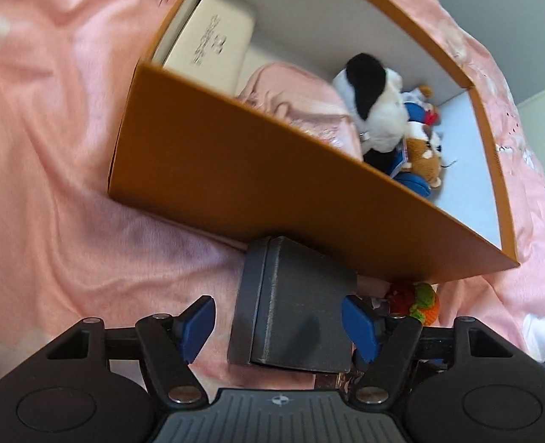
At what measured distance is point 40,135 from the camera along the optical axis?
0.136 m

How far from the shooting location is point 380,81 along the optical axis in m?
0.225

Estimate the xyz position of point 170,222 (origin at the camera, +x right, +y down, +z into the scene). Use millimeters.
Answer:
(-60, 1, 178)

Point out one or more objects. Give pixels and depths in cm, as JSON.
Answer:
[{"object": "dark grey box", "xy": [295, 308], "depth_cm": 16.8}, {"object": "pink cloth", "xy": [291, 91], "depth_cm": 18.7}, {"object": "black-and-white plush", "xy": [372, 108], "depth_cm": 22.8}, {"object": "orange cardboard box", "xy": [236, 181], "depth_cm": 13.3}, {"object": "white case", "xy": [210, 40], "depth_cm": 20.8}]

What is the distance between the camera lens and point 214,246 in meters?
0.190

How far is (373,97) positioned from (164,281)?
7.85 inches

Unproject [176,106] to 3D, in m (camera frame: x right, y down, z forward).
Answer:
(-0.031, -0.037, 0.093)

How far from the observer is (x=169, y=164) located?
0.412ft

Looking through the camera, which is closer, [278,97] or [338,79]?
[278,97]

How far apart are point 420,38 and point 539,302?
1.161 feet

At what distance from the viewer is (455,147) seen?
0.976 feet

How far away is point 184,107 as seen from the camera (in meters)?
0.094

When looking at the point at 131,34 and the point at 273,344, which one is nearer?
the point at 273,344

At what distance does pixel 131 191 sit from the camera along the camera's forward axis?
15.0 centimetres

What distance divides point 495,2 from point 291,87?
2.256 m

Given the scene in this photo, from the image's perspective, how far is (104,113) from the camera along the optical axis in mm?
169

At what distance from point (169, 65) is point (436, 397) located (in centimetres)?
21.6

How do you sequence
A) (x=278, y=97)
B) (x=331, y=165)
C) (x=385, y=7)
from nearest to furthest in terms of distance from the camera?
(x=331, y=165) < (x=278, y=97) < (x=385, y=7)
